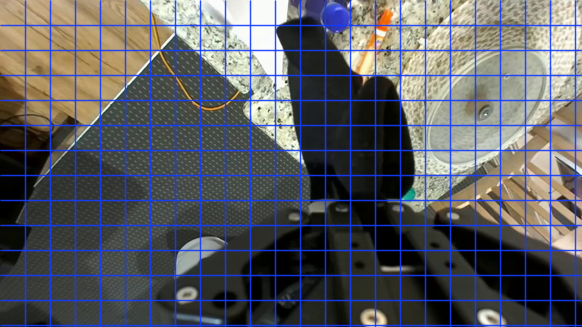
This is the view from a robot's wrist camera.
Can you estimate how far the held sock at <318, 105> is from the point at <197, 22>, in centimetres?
44.5
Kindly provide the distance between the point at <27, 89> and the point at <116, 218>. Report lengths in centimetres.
74.3
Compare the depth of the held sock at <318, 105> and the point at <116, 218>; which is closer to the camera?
held sock at <318, 105>
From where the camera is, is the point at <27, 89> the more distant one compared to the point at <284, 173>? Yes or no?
No.
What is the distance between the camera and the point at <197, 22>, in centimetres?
52.4
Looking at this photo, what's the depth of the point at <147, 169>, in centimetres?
162.9
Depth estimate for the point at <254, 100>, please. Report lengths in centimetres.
51.7
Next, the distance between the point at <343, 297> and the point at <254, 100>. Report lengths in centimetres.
46.4
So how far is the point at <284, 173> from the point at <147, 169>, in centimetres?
70.7
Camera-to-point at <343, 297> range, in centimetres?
7.6
